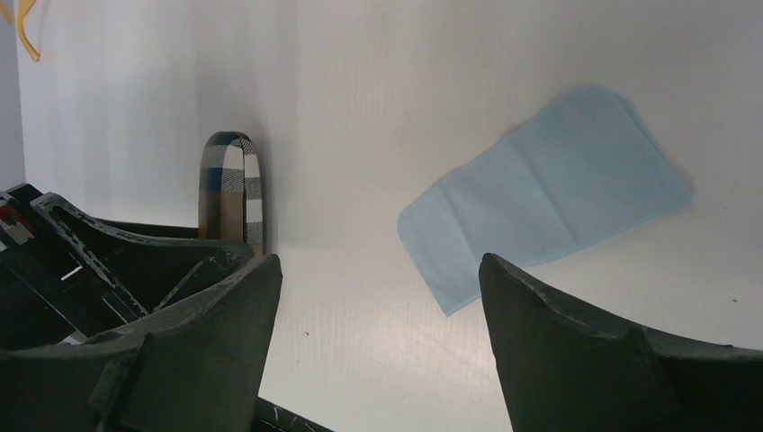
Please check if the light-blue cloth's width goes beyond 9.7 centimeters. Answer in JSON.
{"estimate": false}
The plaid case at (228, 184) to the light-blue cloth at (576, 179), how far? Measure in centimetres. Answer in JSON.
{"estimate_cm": 22.4}
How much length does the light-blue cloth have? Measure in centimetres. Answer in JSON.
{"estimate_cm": 13.4}
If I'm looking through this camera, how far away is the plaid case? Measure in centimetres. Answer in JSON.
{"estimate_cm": 27.7}
